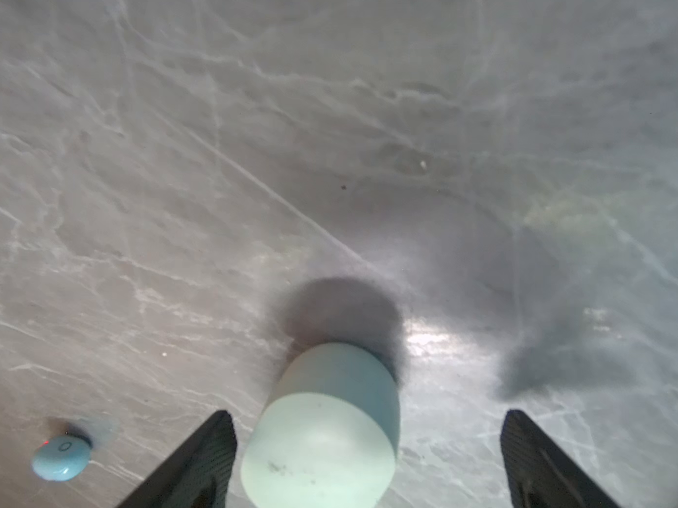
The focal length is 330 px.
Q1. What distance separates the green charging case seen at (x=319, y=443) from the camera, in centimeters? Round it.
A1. 9

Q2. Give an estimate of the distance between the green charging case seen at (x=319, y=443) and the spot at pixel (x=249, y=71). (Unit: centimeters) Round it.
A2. 9

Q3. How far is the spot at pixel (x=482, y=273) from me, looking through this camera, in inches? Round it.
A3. 3

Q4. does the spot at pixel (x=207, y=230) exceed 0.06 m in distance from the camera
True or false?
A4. True

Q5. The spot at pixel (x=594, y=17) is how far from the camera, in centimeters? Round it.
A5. 6

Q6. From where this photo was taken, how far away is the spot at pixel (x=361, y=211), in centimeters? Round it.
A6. 9

